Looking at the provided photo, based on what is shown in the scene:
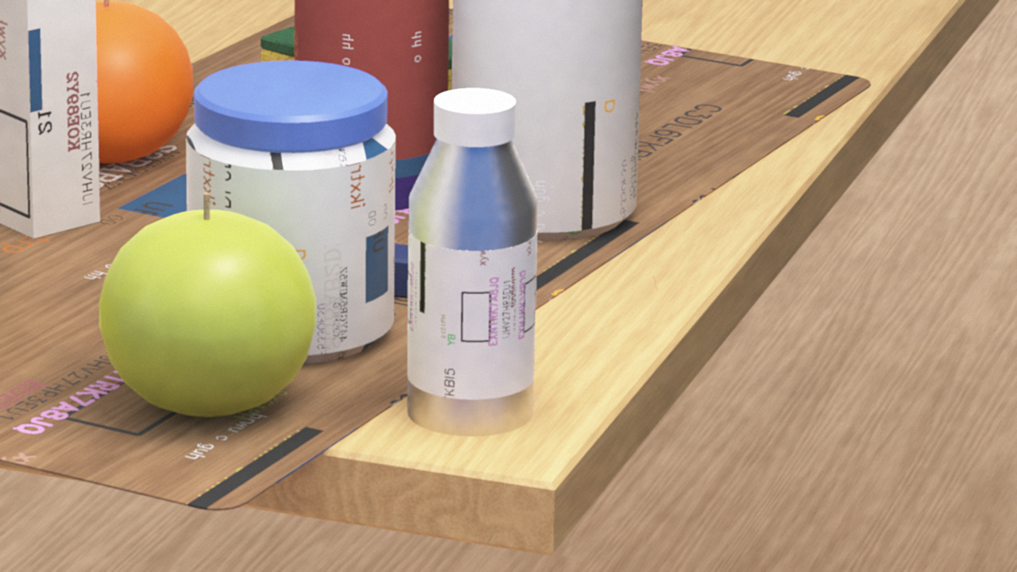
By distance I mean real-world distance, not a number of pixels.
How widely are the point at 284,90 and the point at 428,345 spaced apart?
0.425 feet

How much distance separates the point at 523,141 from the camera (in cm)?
161.7

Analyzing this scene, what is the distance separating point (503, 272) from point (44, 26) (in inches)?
11.22

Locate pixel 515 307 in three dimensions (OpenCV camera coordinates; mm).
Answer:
(3, 8, 1425)

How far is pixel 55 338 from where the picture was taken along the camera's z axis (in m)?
1.521

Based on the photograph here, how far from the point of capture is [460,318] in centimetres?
142.0

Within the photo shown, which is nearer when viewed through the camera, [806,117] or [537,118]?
[537,118]

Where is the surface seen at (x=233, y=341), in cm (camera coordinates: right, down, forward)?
(-10.1, 2.0, 140.8)

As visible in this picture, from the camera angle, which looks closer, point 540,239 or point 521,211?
point 521,211

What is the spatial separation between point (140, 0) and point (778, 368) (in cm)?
158.1

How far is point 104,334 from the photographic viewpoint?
1.432m

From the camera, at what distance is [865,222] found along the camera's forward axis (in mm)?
3852

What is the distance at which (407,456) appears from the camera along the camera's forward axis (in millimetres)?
1418

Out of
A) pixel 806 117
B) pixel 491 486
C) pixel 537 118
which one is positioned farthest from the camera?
pixel 806 117

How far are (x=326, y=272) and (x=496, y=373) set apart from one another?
93 millimetres

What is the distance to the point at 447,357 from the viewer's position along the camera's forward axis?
1427 millimetres

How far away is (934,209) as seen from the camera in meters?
3.892
